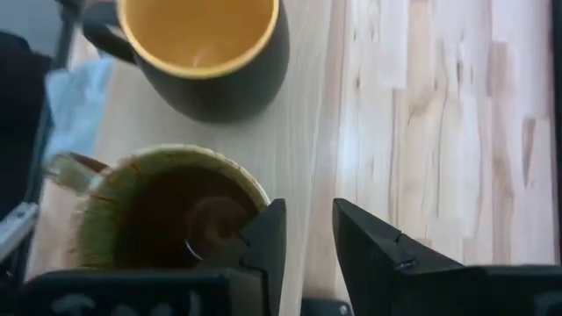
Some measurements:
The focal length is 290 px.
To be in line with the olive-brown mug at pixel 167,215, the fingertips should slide 9.0 cm left.
